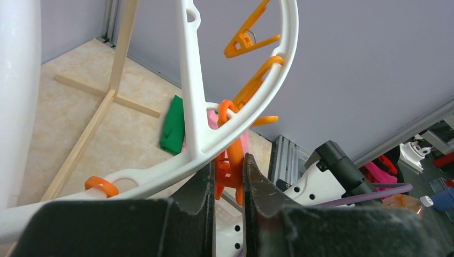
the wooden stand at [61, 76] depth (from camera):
0.588 metres
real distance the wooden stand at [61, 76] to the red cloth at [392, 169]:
1.148 metres
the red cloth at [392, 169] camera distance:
0.895 metres
